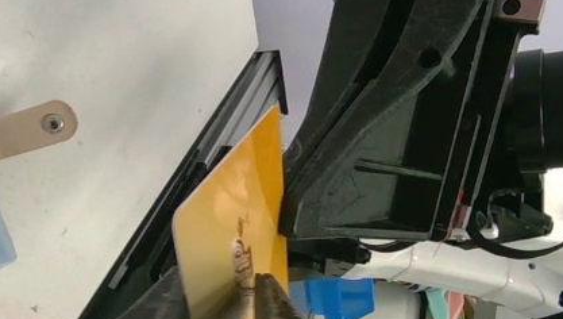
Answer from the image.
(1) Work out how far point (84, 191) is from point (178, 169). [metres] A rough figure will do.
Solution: 0.15 metres
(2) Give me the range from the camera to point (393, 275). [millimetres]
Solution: 493 millimetres
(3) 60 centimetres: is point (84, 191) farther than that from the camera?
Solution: No
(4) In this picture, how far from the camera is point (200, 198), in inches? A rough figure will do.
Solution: 5 inches
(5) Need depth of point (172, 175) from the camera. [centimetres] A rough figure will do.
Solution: 50 centimetres
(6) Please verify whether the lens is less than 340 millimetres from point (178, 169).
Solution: No
